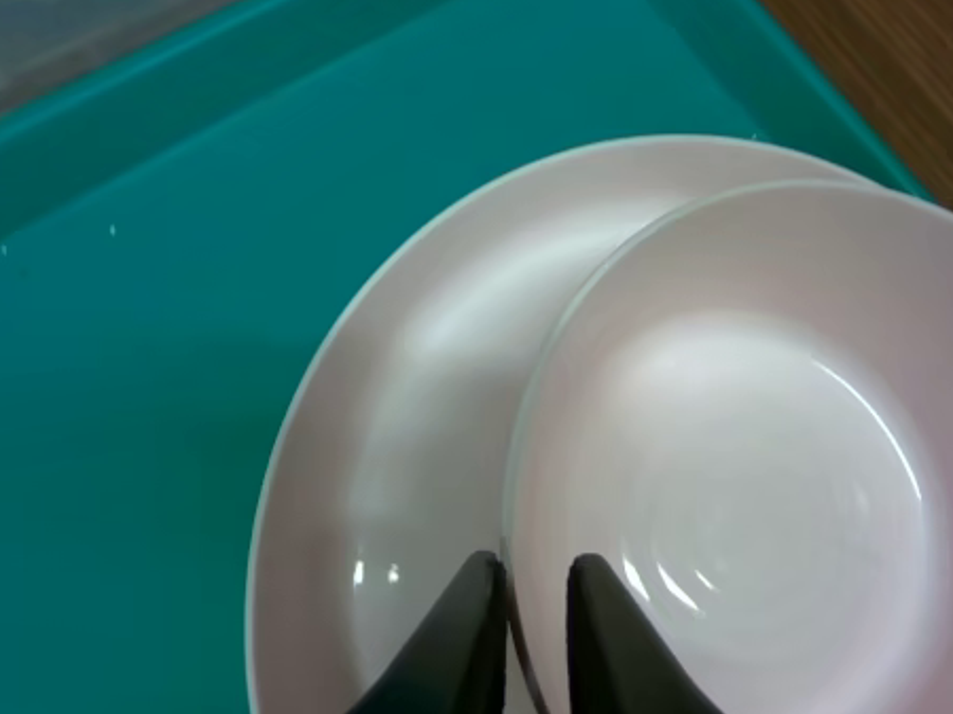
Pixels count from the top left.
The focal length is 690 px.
Measured only along the gripper's pointing direction, how far away from the fingertips is the bowl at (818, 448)?
Options: 5cm | 3cm | 11cm
5cm
What distance along the pointing axis separates the jaws from the plate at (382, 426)?
Options: 9cm | 5cm | 17cm
5cm
The bowl - right of the hand or not?
Options: Yes | No
Yes
how far sideways is the plate from the tool tip
Options: right: 3cm | left: 3cm
left: 3cm
